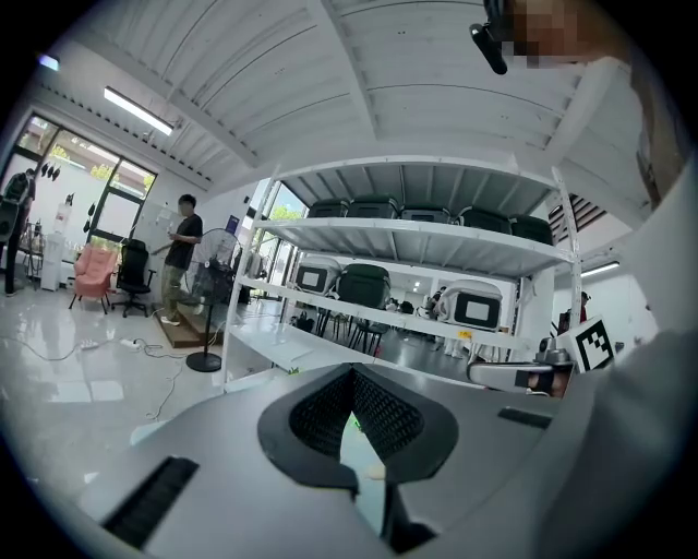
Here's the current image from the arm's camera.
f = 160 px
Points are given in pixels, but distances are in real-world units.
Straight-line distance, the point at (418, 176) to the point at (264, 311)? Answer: 172 inches
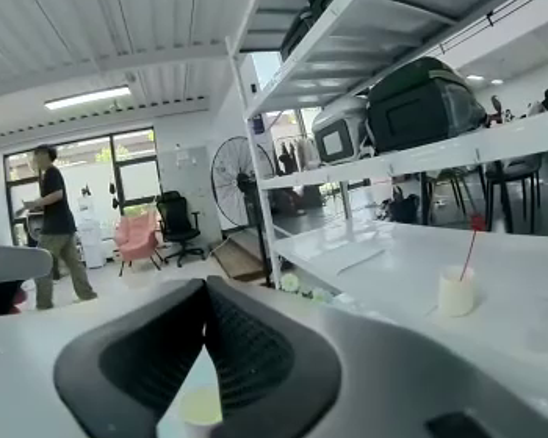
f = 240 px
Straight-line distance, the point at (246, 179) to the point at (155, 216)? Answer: 94 inches
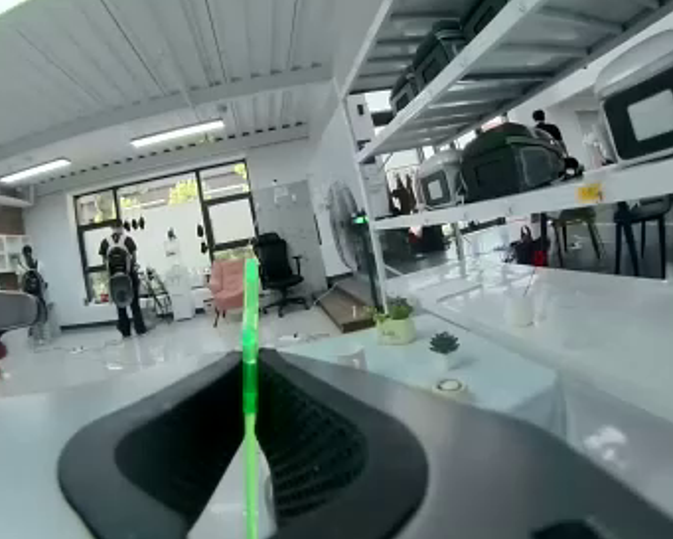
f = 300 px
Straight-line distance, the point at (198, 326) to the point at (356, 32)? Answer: 161 inches
